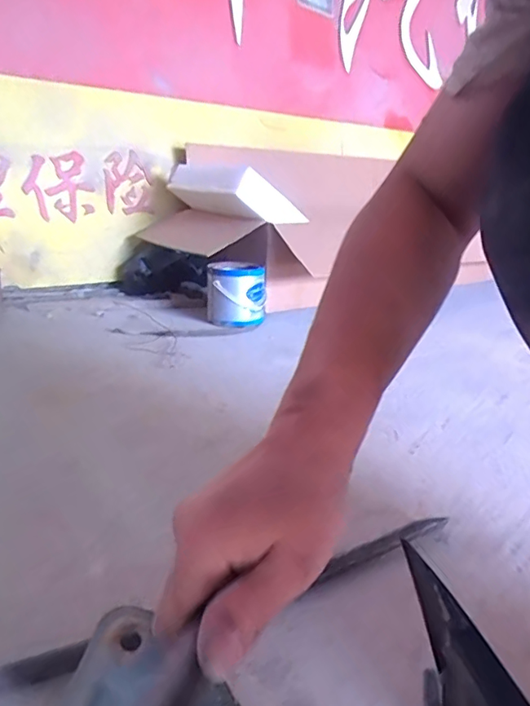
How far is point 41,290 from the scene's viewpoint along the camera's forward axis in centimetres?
156.9

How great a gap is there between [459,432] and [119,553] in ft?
1.844

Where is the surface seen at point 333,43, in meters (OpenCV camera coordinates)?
(0.310, -1.410, 2.399)

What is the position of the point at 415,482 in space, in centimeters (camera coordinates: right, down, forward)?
(19.3, 16.6, 67.5)

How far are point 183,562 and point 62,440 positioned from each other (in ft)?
1.904

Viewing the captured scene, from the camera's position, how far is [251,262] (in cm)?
151.7

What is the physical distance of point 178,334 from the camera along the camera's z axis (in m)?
1.298

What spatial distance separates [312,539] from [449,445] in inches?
23.84

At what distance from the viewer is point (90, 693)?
27.3 centimetres

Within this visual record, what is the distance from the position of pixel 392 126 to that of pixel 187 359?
6.446ft

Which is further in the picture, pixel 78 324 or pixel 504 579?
pixel 78 324

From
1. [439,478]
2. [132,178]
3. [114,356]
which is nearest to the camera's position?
[439,478]

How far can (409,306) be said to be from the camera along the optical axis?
13.87 inches

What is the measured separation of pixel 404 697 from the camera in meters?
0.382

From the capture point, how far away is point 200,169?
5.439 ft

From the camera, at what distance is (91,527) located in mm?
548

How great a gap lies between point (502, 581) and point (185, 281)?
1.444m

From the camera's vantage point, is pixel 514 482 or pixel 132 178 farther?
pixel 132 178

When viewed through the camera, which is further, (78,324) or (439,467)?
(78,324)

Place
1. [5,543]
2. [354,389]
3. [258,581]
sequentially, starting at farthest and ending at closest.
1. [5,543]
2. [354,389]
3. [258,581]

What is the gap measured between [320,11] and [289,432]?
2581mm

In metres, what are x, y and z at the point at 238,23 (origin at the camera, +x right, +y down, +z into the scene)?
(-0.106, -1.323, 2.112)

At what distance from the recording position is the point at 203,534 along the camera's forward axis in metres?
0.237
